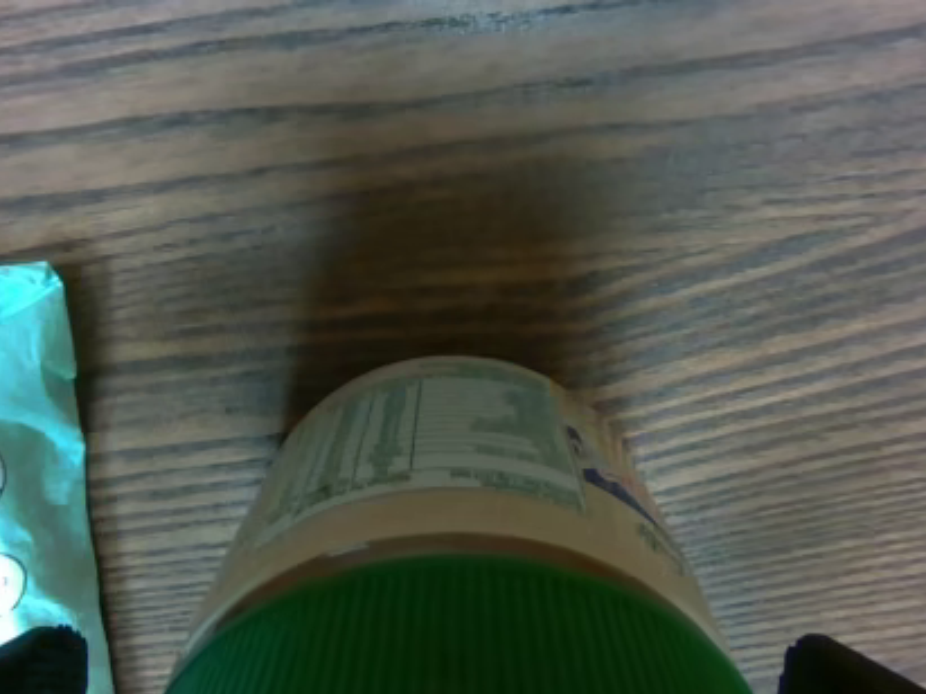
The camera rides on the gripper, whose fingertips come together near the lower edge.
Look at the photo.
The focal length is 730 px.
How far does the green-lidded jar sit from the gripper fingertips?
Something like 0.043 m.

